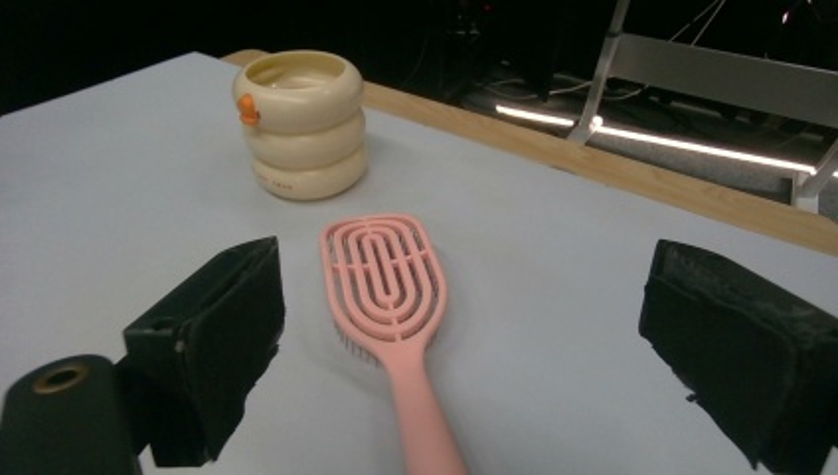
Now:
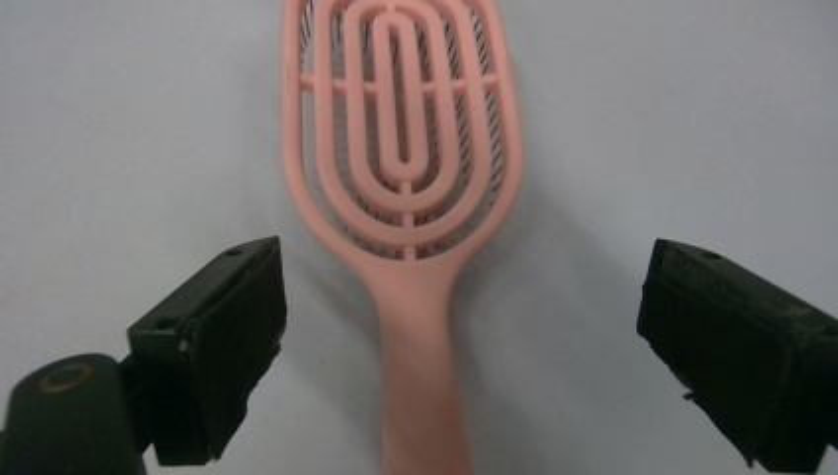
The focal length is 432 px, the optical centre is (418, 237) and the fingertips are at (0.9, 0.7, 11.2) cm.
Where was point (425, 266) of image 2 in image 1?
[408, 342]
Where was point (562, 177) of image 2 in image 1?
[479, 298]
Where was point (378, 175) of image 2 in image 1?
[375, 305]
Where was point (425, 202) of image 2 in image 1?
[402, 311]
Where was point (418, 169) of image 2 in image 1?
[395, 297]
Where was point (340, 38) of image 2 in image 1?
[348, 247]
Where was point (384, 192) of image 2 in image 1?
[379, 309]
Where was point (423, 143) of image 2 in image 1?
[396, 285]
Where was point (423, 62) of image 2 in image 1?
[390, 252]
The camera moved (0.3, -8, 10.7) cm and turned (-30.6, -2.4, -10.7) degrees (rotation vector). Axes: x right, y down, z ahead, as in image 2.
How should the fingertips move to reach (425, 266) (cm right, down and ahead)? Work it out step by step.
Match in image 1: (408, 342)
Lens distortion: small
Corrected for the turn = (408, 342) rotated by (30.6, 2.4, 10.7) degrees = (429, 105)
Shift in y = 105 - 266 = -161 px
Pixels from centre = 105 - 237 = -132 px
Depth = (focal length · move down - pixels from centre · move ahead) / shift = (432 · (-8) - (-132) · 10.7) / (-161) = (-3456 - (-1412.4)) / (-161) = -2043.6 / (-161) = 12.7 cm
Right of the camera = (x - centre x) · depth / focal length = (425 - 418) · 12.7 / 432 = 0.2 cm
Down from the camera = (y - centre y) · depth / focal length = (266 - 237) · 12.7 / 432 = 0.9 cm
Offset = (right, down, depth) - fingertips = (0.2, 0.9, 12.7) - (0.9, 0.7, 11.2) = (-0.7, 0.2, 1.5) cm
Between the fingers? maybe
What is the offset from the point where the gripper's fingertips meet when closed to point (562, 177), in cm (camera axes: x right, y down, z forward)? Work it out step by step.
Match in image 1: (479, 298)
Lens distortion: small
Corrected for the turn = (479, 298) rotated by (30.6, 2.4, 10.7) degrees = (512, 72)
Shift in y = 72 - 177 = -105 px
Pixels from centre = 72 - 237 = -165 px
Depth = (focal length · move down - pixels from centre · move ahead) / shift = (432 · (-8) - (-165) · 10.7) / (-105) = (-3456 - (-1765.5)) / (-105) = -1690.5 / (-105) = 16.1 cm
Right of the camera = (x - centre x) · depth / focal length = (562 - 418) · 16.1 / 432 = 5.4 cm
Down from the camera = (y - centre y) · depth / focal length = (177 - 237) · 16.1 / 432 = -2.2 cm
Offset = (right, down, depth) - fingertips = (5.4, -2.2, 16.1) - (0.9, 0.7, 11.2) = (4.5, -2.9, 4.9) cm
Between the fingers? no
